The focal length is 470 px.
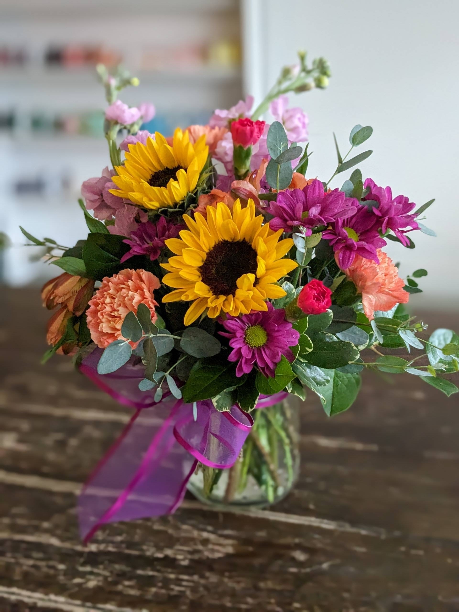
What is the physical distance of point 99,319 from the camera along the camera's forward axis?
1.19 feet

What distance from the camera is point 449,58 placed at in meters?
0.47

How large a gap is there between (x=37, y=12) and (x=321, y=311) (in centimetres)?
262

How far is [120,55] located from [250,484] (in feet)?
7.56

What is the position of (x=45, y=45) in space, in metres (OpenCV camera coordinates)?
(-0.93, -1.32, 2.35)

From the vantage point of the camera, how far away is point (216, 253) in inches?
13.9

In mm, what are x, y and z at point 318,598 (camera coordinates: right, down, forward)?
(92, 303, 482)

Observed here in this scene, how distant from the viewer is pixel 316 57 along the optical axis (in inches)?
22.6

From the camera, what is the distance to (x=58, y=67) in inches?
90.0

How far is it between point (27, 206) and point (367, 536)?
2.55m

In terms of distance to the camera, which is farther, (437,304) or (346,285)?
(437,304)

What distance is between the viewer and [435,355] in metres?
0.39

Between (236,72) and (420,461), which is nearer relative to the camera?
(420,461)

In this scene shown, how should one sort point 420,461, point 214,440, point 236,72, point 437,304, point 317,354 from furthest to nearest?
point 236,72 > point 437,304 > point 420,461 > point 214,440 > point 317,354

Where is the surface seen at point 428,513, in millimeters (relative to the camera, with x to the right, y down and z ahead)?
(246, 257, 578)

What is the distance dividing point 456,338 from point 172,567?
0.39m

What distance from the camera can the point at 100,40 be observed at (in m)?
2.31

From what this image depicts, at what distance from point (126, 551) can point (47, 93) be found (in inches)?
98.7

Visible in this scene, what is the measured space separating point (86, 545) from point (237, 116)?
1.68 feet

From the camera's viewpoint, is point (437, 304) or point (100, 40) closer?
point (437, 304)

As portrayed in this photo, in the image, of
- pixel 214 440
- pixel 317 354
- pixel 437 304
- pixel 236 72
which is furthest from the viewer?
pixel 236 72

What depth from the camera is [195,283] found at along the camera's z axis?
1.13 feet

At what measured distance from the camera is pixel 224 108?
7.63 ft
